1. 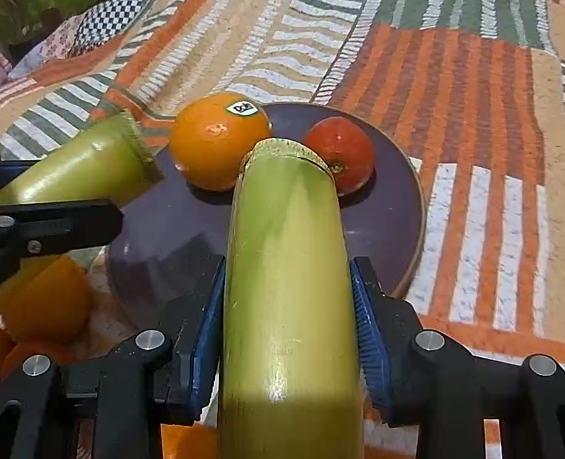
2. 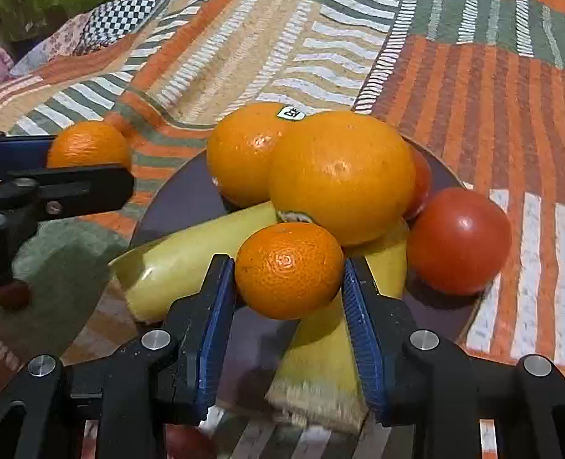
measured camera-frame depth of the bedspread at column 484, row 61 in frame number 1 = 29.1 centimeters.
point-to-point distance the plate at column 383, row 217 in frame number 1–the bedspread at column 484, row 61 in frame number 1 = 20.7 centimeters.
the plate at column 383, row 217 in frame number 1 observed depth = 21.4 centimeters.
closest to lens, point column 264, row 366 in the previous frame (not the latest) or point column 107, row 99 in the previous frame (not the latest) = Point column 264, row 366 in the previous frame (not the latest).
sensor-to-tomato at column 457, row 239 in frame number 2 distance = 14.6 centimeters.
